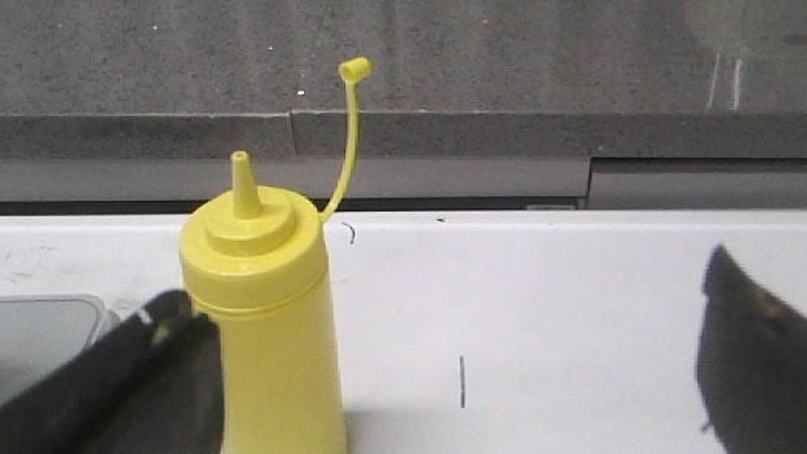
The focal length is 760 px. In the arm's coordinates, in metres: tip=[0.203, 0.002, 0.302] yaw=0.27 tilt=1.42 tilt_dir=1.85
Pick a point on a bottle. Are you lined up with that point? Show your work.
Bottle: at (252, 249)
Spot straight below the gripper: below the picture
Error right in the picture ~ -0.087 m
Error up in the picture ~ 0.162 m
Picture right, in the arm's axes = (cos(yaw), sin(yaw)) = (cos(0.27), sin(0.27)) = (0.964, 0.267)
Picture up, in the arm's axes = (-sin(yaw), cos(yaw)) = (-0.267, 0.964)
Move = error right * picture right + error up * picture up = -0.087 * (0.964, 0.267) + 0.162 * (-0.267, 0.964) = (-0.127, 0.133) m
Goal = tip + move = (0.203, 0.002) + (-0.127, 0.133) = (0.076, 0.135) m
Distance to move = sqrt((-0.127)**2 + 0.133**2) = 0.184 m
Lined up (within 0.02 m)? 0.184 >= 0.02, so no
